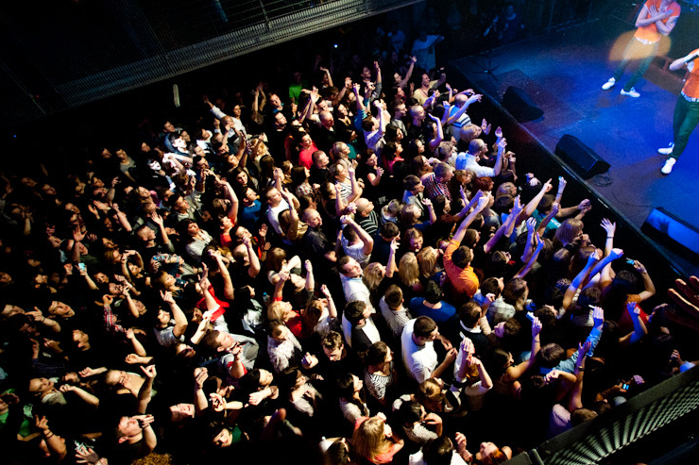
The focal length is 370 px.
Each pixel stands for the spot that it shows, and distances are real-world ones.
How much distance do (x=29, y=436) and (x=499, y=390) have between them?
366cm

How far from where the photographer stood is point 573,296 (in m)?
3.26

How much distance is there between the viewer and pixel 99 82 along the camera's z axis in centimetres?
541

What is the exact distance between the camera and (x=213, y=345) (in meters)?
3.01

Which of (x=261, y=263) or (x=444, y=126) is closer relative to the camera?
(x=261, y=263)

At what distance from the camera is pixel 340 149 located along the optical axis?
187 inches

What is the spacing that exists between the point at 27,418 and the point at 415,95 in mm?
6386

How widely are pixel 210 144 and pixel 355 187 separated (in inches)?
97.8

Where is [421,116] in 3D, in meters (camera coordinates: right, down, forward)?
(1.14, -1.81, 5.73)

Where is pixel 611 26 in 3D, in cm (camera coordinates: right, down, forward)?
(699, -548, 955)

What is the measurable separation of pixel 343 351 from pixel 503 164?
3.62 meters

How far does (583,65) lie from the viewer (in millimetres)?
8410

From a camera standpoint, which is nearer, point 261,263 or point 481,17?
point 261,263

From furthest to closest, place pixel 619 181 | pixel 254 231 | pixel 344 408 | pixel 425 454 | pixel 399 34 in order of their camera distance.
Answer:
pixel 399 34 → pixel 619 181 → pixel 254 231 → pixel 344 408 → pixel 425 454

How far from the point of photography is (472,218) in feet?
12.8

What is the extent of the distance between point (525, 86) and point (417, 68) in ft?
8.16

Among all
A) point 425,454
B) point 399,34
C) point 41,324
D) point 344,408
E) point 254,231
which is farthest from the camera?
point 399,34

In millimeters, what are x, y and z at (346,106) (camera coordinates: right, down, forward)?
(-43, -2180, 6412)

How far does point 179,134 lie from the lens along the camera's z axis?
553 centimetres

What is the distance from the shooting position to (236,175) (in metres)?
4.71

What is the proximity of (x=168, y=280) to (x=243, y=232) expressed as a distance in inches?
32.6

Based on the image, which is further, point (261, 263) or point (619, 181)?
point (619, 181)

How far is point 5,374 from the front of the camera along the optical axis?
3528 millimetres
